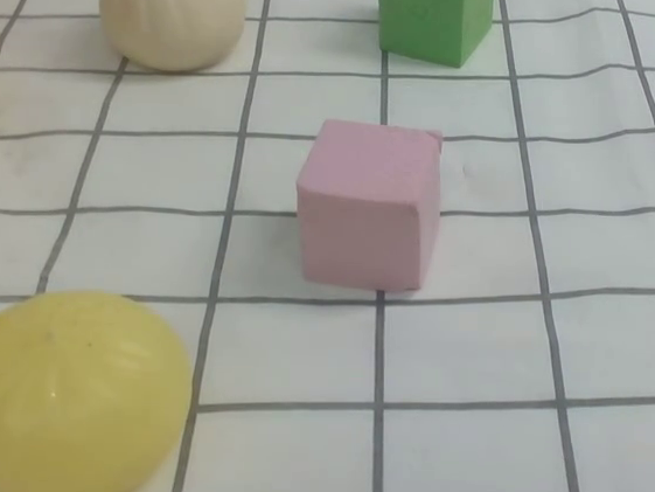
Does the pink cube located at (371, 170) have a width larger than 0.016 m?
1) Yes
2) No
1
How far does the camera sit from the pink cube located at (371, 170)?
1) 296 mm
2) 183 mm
1
